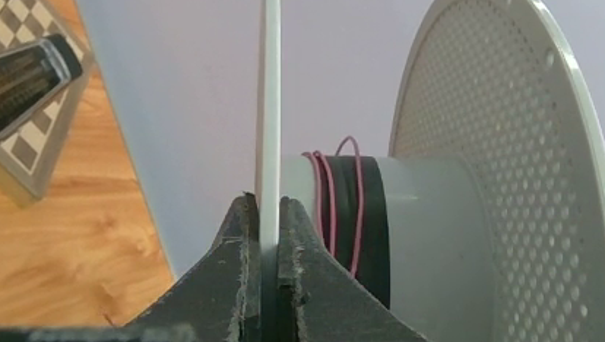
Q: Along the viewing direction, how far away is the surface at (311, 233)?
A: Estimated at 0.121 metres.
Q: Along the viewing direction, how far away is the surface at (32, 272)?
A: Estimated at 0.626 metres.
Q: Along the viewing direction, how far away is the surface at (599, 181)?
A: Estimated at 0.122 metres.
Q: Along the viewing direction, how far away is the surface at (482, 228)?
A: Estimated at 0.169 metres.
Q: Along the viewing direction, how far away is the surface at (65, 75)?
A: Estimated at 0.456 metres.
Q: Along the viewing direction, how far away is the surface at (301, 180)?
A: Estimated at 0.176 metres.
